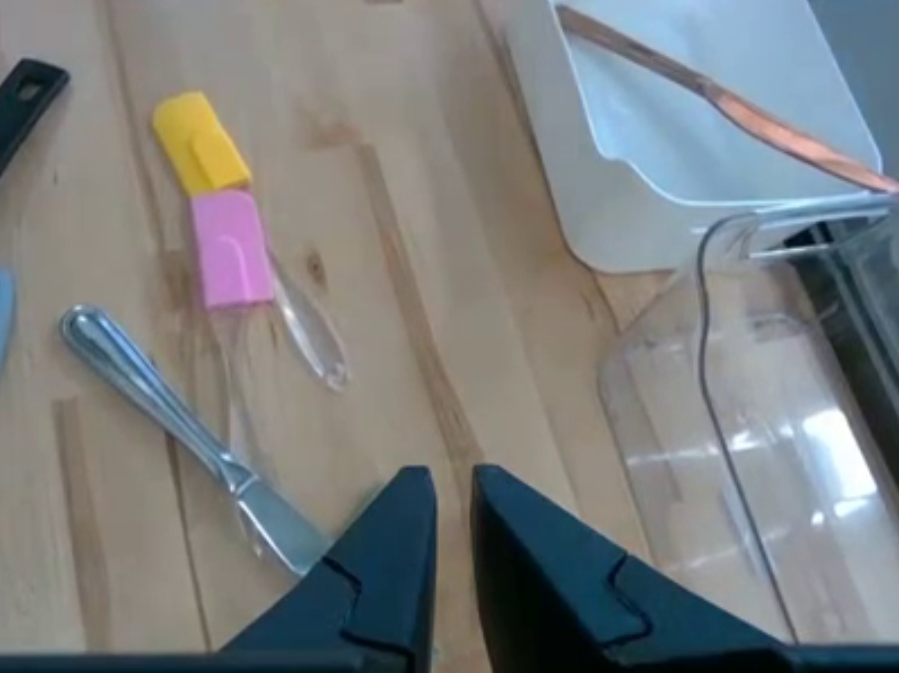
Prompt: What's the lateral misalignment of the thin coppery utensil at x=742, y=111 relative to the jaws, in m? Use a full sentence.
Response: The lateral shift required before the jaws line up with the thin coppery utensil at x=742, y=111 is 0.170 metres right.

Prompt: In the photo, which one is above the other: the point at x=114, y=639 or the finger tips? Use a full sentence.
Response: In the photo, the finger tips are above the point at x=114, y=639.

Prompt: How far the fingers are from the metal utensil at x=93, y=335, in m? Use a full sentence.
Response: Distance from the claw tips to the metal utensil at x=93, y=335 is estimated at 0.255 metres.

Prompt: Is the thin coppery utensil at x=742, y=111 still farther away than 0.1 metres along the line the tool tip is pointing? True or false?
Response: true

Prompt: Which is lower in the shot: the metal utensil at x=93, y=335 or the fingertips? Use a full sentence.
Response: The fingertips are lower in the shot.

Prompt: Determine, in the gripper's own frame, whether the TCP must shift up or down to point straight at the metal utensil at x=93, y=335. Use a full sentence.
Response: In the gripper's own frame, pointing straight at the metal utensil at x=93, y=335 requires the gripper to move down.

